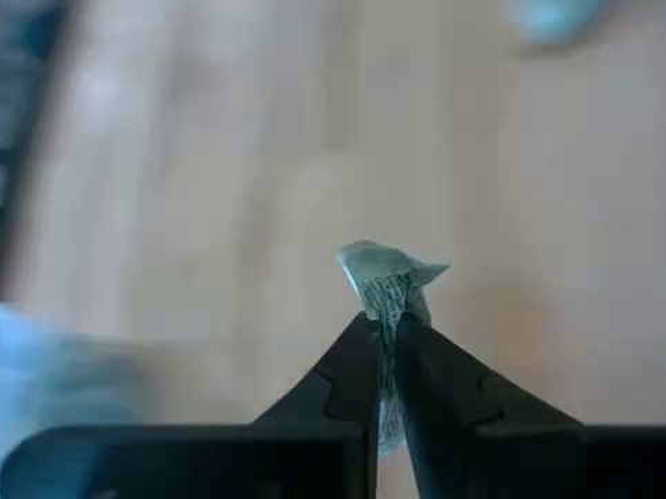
Operator: distance from camera to pixel x=637, y=291? Give it in centimetres.
Robot: 14.0 cm.
Operator: Let me know the depth of pixel x=251, y=42. Give it in centimetres.
Robot: 30.7 cm.
Operator: What's the camera depth reading for pixel x=480, y=456? Give it in centimetres.
Robot: 5.3 cm.
Operator: Need the closer of pixel x=212, y=107 and pixel x=58, y=420 to the camera.
Robot: Pixel x=58, y=420.
Operator: Which one is less deep in the scene, pixel x=601, y=240 or pixel x=207, y=168?
Robot: Pixel x=601, y=240.
Operator: Pixel x=207, y=168 is how far from pixel x=58, y=420? Give it in centimetres.
Robot: 16.3 cm.
